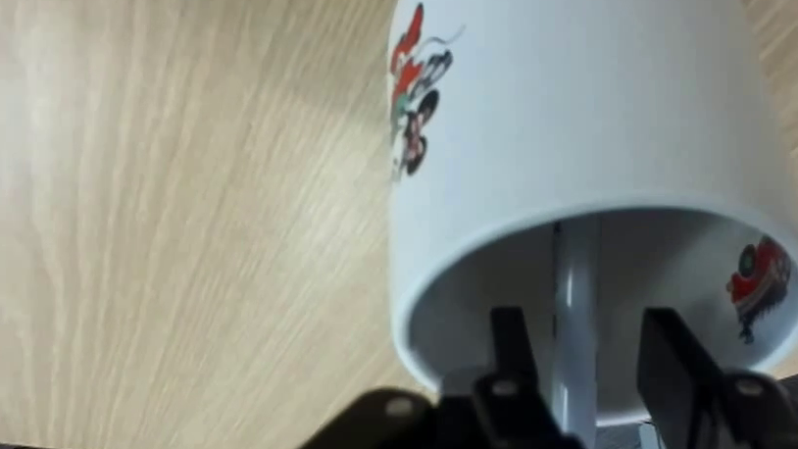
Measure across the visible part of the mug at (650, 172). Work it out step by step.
Physical span ≈ 8.0 cm
Opposite edges: (393, 174), (792, 171)
Span in pixels = sqrt((792 - 393)^2 + (174 - 171)^2) = 399 px
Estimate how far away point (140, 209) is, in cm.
26.2
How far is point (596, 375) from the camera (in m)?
0.17
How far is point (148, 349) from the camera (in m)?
0.34
